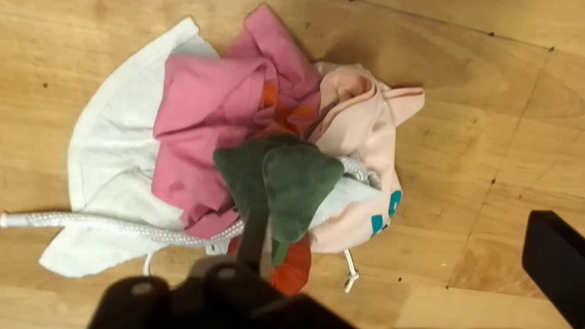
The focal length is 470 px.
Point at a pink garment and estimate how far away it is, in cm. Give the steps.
Location: (243, 95)
Edge pixels: (156, 195), (286, 33)
Span in the image = √((286 − 156)² + (195 − 33)²) = 208 px
True span ≈ 19.8 cm
Distance from the camera = focal length × true span / span in the image = 470 × 19.8 / 208 = 44.7 cm
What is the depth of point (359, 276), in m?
0.575
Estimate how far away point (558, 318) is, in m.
0.641
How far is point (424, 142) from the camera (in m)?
0.509
